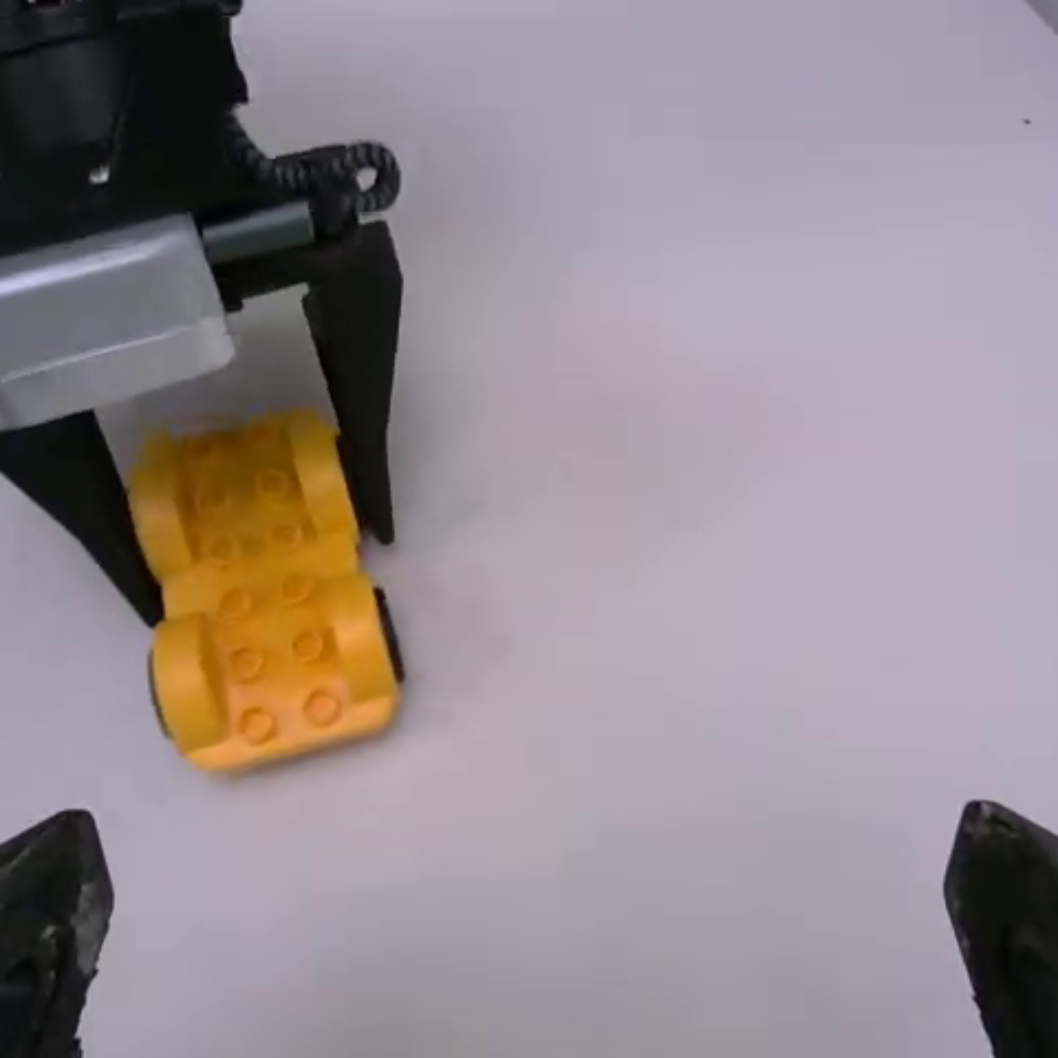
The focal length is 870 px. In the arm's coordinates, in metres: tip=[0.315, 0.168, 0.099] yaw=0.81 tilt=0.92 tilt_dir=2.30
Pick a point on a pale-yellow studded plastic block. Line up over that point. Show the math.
Pale-yellow studded plastic block: at (270, 660)
Spot straight below the gripper: (475, 918)
Error right in the image ≈ -0.053 m
Error up in the image ≈ 0.059 m
Image right, in the arm's axes = (cos(yaw), sin(yaw)) = (cos(0.81), sin(0.81)) = (0.689, 0.724)
Image up, in the arm's axes = (-sin(yaw), cos(yaw)) = (-0.724, 0.689)
Move = error right × image right + error up × image up = -0.053 × (0.689, 0.724) + 0.059 × (-0.724, 0.689) = (-0.079, 0.002) m
Target = tip + move = (0.315, 0.168) + (-0.079, 0.002) = (0.236, 0.170) m
Distance to move = √((-0.079)² + 0.002²) = 0.079 m
Lined up to begin with (within 0.02 m)? 0.079 ≥ 0.02, so no
